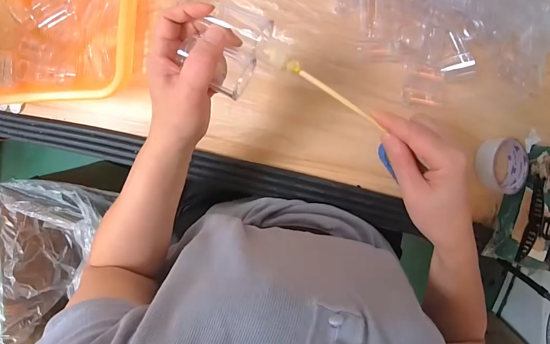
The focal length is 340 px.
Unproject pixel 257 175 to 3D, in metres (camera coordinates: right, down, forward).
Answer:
(-0.023, 0.005, 0.457)

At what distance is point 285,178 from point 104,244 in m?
0.248

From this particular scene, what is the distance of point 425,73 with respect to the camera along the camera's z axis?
462mm

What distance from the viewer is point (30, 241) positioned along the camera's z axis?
64.9 centimetres

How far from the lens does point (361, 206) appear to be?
0.464 m

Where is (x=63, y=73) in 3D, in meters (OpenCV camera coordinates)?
(-0.316, -0.159, 0.432)

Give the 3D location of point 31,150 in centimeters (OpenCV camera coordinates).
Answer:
(-98.2, -10.1, 112.1)

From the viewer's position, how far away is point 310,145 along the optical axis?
0.467 m

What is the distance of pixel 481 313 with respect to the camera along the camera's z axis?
0.317 m

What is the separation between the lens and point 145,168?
291 millimetres

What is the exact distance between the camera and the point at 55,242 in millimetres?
717

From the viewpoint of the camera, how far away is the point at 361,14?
0.432 meters

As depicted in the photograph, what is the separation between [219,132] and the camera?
1.531ft
